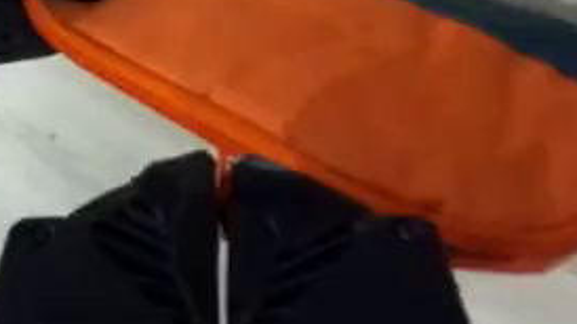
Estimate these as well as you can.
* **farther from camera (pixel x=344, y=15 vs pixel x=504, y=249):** Pixel x=344, y=15
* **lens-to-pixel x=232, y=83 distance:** 237 mm
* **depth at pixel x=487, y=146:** 224 mm
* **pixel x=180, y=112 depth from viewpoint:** 238 mm
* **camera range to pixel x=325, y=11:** 256 mm
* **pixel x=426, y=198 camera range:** 223 mm
